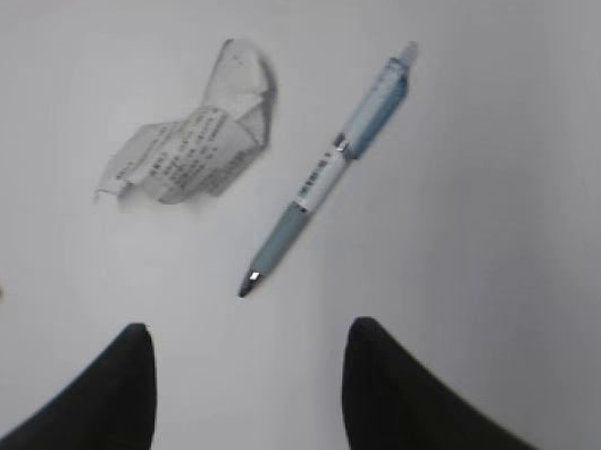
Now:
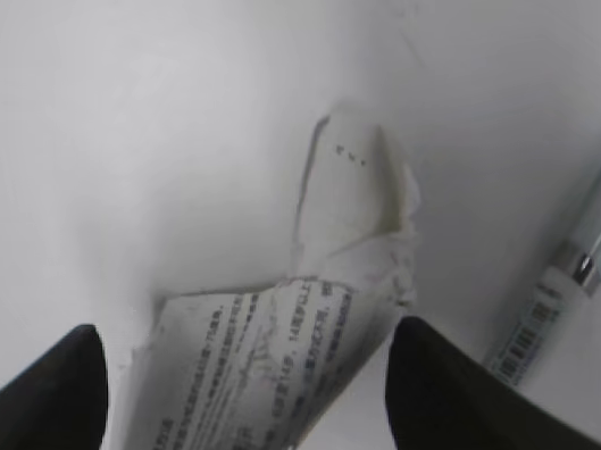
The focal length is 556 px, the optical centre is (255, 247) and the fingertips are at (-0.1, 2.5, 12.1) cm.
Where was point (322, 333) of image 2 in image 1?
[209, 126]
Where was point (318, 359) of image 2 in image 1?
[205, 136]
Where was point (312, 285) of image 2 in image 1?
[209, 108]
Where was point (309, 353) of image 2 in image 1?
[201, 133]
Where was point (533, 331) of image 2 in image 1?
[316, 172]
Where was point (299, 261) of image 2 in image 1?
[206, 102]
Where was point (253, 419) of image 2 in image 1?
[169, 151]
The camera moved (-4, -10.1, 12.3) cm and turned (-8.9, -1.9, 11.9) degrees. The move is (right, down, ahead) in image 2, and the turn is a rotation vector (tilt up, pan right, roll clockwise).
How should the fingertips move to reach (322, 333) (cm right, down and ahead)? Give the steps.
Match in image 1: (209, 126)
Lens distortion: small
Corrected for the turn = (209, 126) rotated by (8.9, 1.9, -11.9) degrees = (192, 44)
Shift in y = 44 - 333 = -289 px
Pixels from centre = 44 - 247 = -203 px
Depth = (focal length * move down - pixels from centre * move ahead) / shift = (556 * (-10.1) - (-203) * 12.3) / (-289) = (-5615.6 - (-2496.9)) / (-289) = -3118.7 / (-289) = 10.8 cm
Right of the camera = (x - centre x) * depth / focal length = (322 - 255) * 10.8 / 556 = 1.3 cm
Down from the camera = (y - centre y) * depth / focal length = (333 - 247) * 10.8 / 556 = 1.7 cm
Offset = (right, down, depth) - fingertips = (1.3, 1.7, 10.8) - (-0.1, 2.5, 12.1) = (1.4, -0.8, -1.3) cm
Would the fingertips close on that exact spot? maybe
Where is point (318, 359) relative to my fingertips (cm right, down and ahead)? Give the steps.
Match in image 1: (205, 136)
Lens distortion: small
Corrected for the turn = (205, 136) rotated by (8.9, 1.9, -11.9) degrees = (190, 55)
Shift in y = 55 - 359 = -304 px
Pixels from centre = 55 - 247 = -192 px
Depth = (focal length * move down - pixels from centre * move ahead) / shift = (556 * (-10.1) - (-192) * 12.3) / (-304) = (-5615.6 - (-2361.6)) / (-304) = -3254 / (-304) = 10.7 cm
Right of the camera = (x - centre x) * depth / focal length = (318 - 255) * 10.7 / 556 = 1.2 cm
Down from the camera = (y - centre y) * depth / focal length = (359 - 247) * 10.7 / 556 = 2.2 cm
Offset = (right, down, depth) - fingertips = (1.2, 2.2, 10.7) - (-0.1, 2.5, 12.1) = (1.3, -0.3, -1.4) cm
Would the fingertips close on that exact spot? yes
